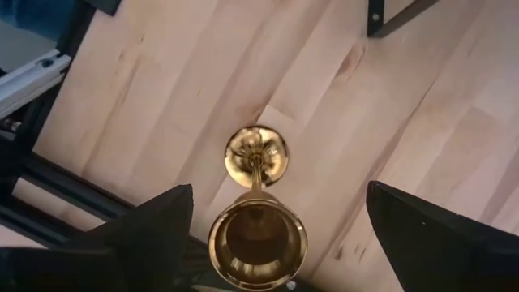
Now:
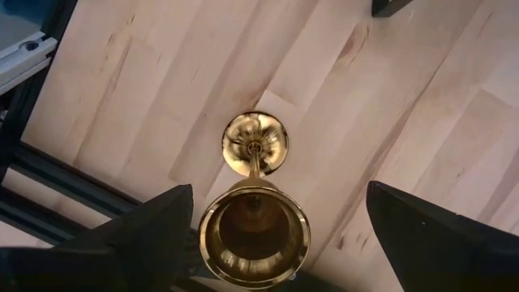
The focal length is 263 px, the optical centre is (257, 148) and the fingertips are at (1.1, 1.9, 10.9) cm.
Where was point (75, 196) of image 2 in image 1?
[84, 206]
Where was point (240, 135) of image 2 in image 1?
[242, 147]
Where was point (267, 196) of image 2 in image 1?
[269, 207]
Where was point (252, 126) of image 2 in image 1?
[254, 140]
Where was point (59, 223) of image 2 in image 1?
[65, 231]
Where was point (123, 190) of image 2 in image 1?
[130, 200]
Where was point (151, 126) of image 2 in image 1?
[157, 139]
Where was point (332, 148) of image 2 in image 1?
[331, 161]
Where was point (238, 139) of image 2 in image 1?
[240, 151]
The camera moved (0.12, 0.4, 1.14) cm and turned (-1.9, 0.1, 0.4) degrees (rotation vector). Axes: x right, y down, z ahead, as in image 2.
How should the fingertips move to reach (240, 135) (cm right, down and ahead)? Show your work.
Same point in image 1: (242, 147)
Lens distortion: small
Corrected for the turn = (242, 147) rotated by (1.9, -0.1, -0.4) degrees = (241, 138)
Parallax in y = 138 - 135 = 3 px, too small to triangulate
Depth by eye ~ 25.6 cm
Right of the camera = (x - centre x) * depth / focal length = (240 - 257) * 25.6 / 263 = -1.7 cm
Down from the camera = (y - centre y) * depth / focal length = (135 - 148) * 25.6 / 263 = -1.3 cm
From the fingertips = (right, down, depth) - fingertips = (-1.7, -1.3, 25.6) - (1.1, 1.9, 10.9) = (-2.8, -3.2, 14.7) cm
Would closing now pinch that exact spot? no
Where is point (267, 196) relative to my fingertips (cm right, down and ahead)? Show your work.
Same point in image 1: (269, 207)
Lens distortion: small
Corrected for the turn = (269, 207) rotated by (1.9, -0.1, -0.4) degrees = (269, 198)
Parallax in x = 269 - 267 = 2 px, too small to triangulate
Depth by eye ~ 8.3 cm
Right of the camera = (x - centre x) * depth / focal length = (267 - 257) * 8.3 / 263 = 0.3 cm
Down from the camera = (y - centre y) * depth / focal length = (196 - 148) * 8.3 / 263 = 1.5 cm
From the fingertips = (right, down, depth) - fingertips = (0.3, 1.5, 8.3) - (1.1, 1.9, 10.9) = (-0.8, -0.4, -2.6) cm
Would closing now pinch that exact spot? maybe
